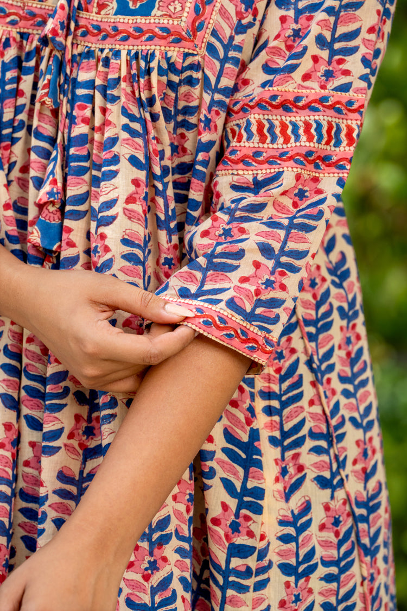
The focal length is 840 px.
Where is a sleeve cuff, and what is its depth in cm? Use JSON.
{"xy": [228, 331], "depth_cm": 72.3}
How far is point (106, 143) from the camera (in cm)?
82.0
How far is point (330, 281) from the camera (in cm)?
94.7
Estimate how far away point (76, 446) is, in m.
0.844
